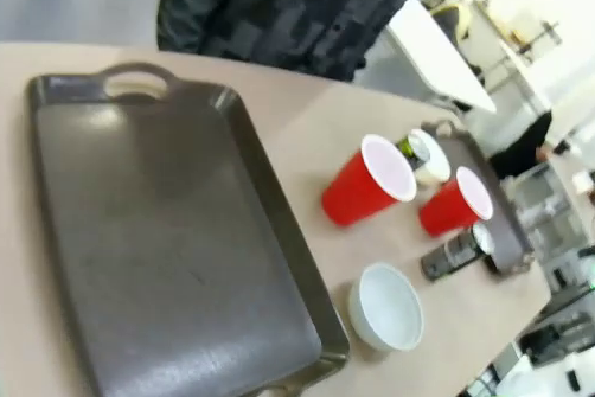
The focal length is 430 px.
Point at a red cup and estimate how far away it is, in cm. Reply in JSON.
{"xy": [375, 181], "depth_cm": 52.3}
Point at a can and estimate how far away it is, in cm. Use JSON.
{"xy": [472, 244], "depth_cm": 64.4}
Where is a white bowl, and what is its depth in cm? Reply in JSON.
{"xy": [383, 303], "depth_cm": 58.3}
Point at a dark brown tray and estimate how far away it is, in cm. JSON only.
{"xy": [196, 301], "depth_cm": 42.0}
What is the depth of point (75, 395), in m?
0.297
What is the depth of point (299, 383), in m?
0.437
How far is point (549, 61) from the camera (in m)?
4.361
